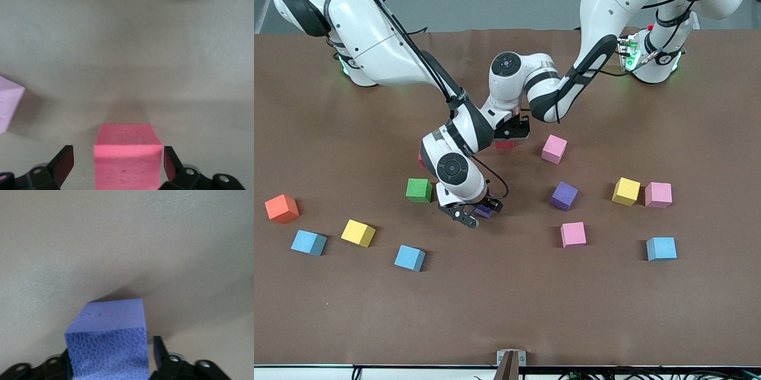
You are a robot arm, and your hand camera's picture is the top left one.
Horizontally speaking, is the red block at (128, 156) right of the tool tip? yes
